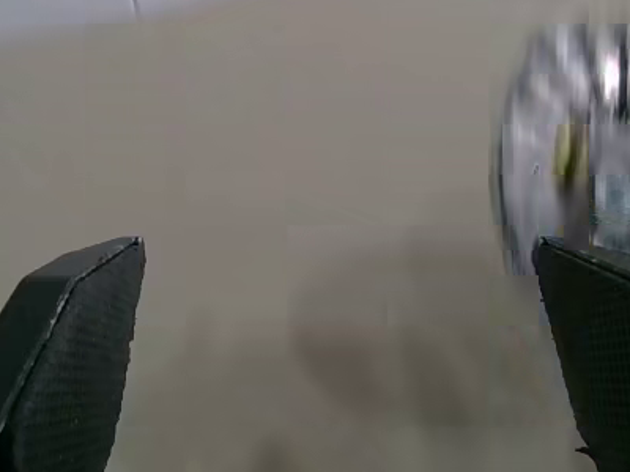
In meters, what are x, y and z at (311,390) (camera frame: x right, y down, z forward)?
(-0.001, 0.049, 0.199)

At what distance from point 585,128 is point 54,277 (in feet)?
0.453

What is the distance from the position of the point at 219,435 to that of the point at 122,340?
10.5 cm

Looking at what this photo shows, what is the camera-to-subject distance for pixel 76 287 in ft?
0.246

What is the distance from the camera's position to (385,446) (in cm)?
18.1

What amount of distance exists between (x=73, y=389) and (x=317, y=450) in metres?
0.122

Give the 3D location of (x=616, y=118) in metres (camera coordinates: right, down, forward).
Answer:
(0.082, -0.032, 0.168)

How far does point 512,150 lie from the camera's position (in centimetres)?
14.8

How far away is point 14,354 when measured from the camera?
0.212 feet

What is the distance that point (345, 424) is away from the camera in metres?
0.189

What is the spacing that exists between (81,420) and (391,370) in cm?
14.2

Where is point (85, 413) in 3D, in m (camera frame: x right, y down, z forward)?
(-0.028, 0.021, 0.075)

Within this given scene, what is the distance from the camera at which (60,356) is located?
0.069m

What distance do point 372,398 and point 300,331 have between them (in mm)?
38

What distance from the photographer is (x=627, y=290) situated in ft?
0.252

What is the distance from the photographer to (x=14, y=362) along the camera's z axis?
64 mm

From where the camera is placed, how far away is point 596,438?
0.087 m
